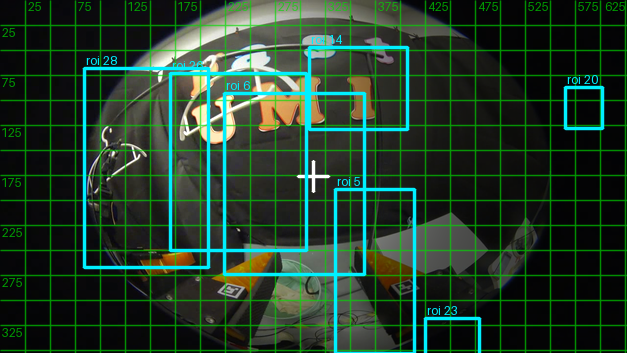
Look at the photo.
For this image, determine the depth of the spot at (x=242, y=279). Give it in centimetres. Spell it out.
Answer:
eight centimetres
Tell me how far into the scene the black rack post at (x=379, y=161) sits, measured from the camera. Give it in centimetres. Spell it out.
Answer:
forty-five centimetres
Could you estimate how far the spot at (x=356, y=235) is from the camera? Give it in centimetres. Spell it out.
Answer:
one hundred twenty-eight centimetres
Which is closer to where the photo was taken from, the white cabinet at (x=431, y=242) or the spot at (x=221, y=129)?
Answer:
the white cabinet at (x=431, y=242)
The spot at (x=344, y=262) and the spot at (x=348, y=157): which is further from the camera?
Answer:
the spot at (x=344, y=262)
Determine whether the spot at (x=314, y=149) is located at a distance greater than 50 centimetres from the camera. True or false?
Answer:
true
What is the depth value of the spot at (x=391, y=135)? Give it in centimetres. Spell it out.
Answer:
eighty-seven centimetres
